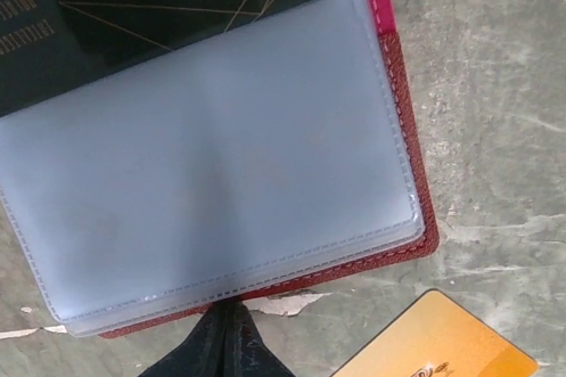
Q1. An instruction says 'move ___ from the dark card @ (x=22, y=39) to reach the orange-gold card @ (x=437, y=363)' in the camera's view. Which word would make it wrong, right or left?
A1. left

Q2. With y pointing up, when moving the mouse from the orange-gold card @ (x=437, y=363) to the dark card @ (x=22, y=39), is the vertical offset negative or positive?
A2. positive

Q3. A rope from the camera is just long enough to reach the orange-gold card @ (x=437, y=363). Would it reach the dark card @ (x=22, y=39) too?
A3. yes

Q4. Suppose the picture is mirrored top-to-bottom. Is the orange-gold card @ (x=437, y=363) then to the right or left of the dark card @ (x=22, y=39)?
A4. right

Q5. Suppose the image is a map with north at the bottom. Is the dark card @ (x=22, y=39) north of the orange-gold card @ (x=437, y=363)?
A5. no

